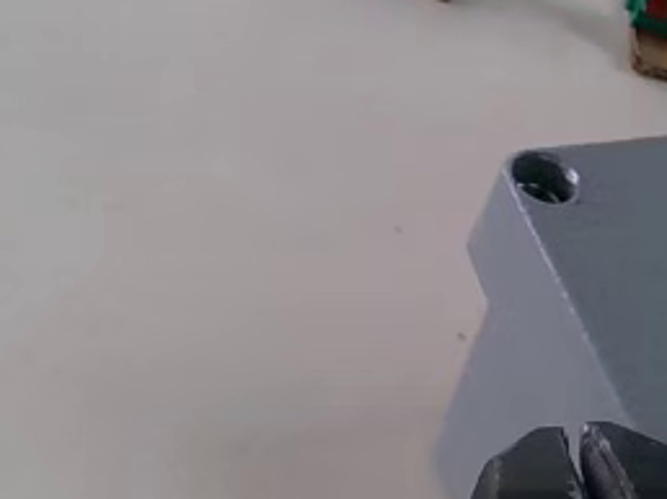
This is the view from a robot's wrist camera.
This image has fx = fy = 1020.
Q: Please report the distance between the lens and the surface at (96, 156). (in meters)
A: 0.186 meters
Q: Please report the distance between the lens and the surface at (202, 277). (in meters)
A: 0.172 meters
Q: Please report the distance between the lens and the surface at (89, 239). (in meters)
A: 0.174 meters
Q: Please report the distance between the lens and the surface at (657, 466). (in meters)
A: 0.078 meters
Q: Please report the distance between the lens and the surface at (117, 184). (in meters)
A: 0.183 meters
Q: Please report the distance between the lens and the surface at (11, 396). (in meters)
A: 0.154 meters
